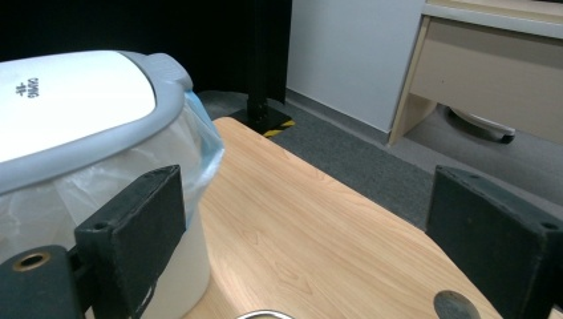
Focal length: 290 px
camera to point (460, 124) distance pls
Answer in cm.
Roughly 179.2 centimeters
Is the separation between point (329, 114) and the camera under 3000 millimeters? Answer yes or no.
Yes
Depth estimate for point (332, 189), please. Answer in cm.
Roughly 49.1 centimeters
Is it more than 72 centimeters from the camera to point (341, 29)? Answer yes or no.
Yes
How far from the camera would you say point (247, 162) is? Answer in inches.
Roughly 21.4 inches
